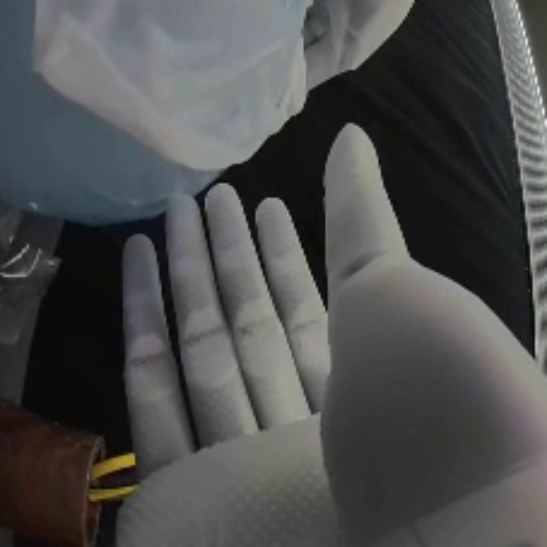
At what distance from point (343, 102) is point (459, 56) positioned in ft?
2.976

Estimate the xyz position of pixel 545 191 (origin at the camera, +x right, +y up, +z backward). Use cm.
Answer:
(124.2, 31.0, -111.1)

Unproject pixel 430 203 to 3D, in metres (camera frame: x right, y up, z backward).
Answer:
(0.520, 0.191, -0.985)

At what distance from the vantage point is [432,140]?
1.054 metres

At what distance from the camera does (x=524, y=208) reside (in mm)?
1208

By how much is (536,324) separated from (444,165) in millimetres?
681

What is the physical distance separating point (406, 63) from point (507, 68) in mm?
1059

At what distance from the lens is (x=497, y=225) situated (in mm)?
1108

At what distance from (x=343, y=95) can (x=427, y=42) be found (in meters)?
0.662

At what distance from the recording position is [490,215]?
110.1cm

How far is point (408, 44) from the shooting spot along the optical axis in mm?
1122

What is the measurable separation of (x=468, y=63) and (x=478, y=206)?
0.724 m

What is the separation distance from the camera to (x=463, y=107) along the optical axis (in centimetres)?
119.5

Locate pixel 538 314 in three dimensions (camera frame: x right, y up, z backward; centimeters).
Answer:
(108.1, -15.4, -102.7)

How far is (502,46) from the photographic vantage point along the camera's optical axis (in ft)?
5.084

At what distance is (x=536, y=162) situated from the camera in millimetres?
1190

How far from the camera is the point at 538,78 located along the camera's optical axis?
1.274m
